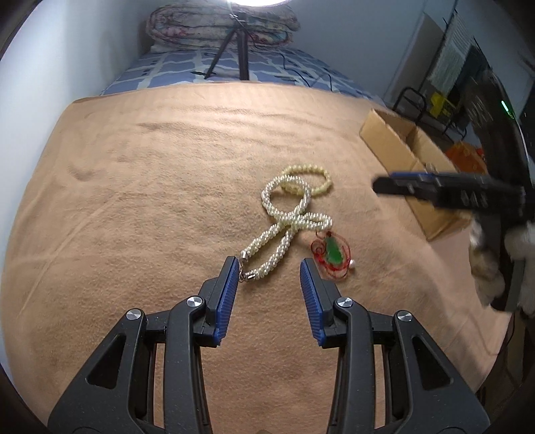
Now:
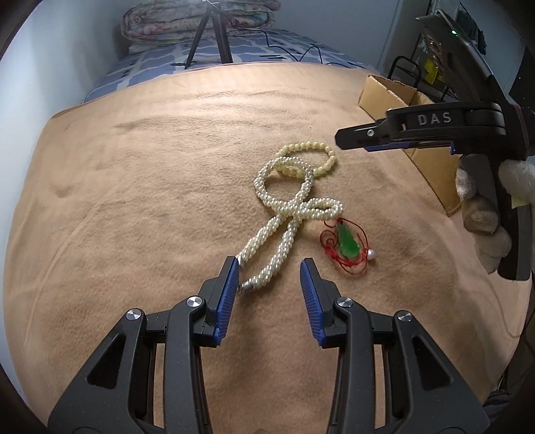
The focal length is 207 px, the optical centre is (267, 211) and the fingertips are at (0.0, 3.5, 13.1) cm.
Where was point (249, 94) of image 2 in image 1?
[263, 115]
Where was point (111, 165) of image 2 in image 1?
[133, 160]
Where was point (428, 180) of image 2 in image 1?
[414, 210]
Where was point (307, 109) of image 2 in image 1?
[312, 135]
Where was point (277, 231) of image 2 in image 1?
[277, 236]
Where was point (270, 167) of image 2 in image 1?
[276, 183]
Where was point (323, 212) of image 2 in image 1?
[316, 225]
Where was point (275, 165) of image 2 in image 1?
[280, 182]
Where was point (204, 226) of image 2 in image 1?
[217, 224]
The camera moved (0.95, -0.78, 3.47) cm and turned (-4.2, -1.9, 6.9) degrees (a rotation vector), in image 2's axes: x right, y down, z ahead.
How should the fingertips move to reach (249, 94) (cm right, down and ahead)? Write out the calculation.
Same point in image 1: (263, 115)
Lens distortion: too large to triangulate
Depth ≈ 28.0 cm
Right of the camera ≈ -2.7 cm
Down from the camera ≈ -17.8 cm
From the fingertips = (right, down, depth) - fingertips = (-2.7, -17.8, 28.0) - (0.0, 3.5, 13.1) = (-2.7, -21.3, 14.9) cm
If I closed now, would that point be between the fingertips? no
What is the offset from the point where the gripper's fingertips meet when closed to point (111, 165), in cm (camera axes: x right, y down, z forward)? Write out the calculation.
Same point in image 1: (133, 160)
Lens distortion: too large to triangulate
Depth ≈ 18.0 cm
Right of the camera ≈ -17.6 cm
Down from the camera ≈ -5.1 cm
From the fingertips = (right, down, depth) - fingertips = (-17.6, -5.1, 18.0) - (0.0, 3.5, 13.1) = (-17.6, -8.6, 4.9) cm
If I closed now, would that point be between the fingertips? no
